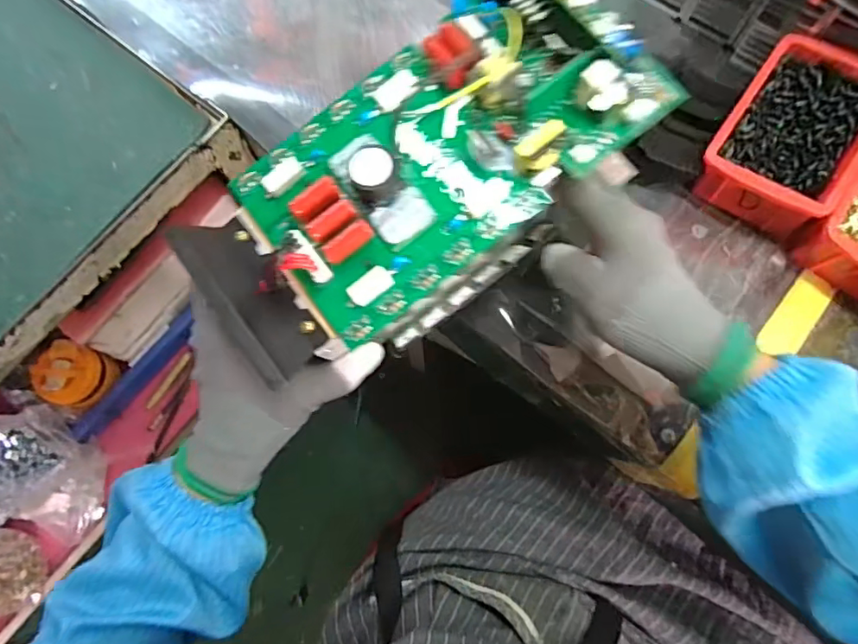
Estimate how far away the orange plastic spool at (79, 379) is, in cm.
76.1
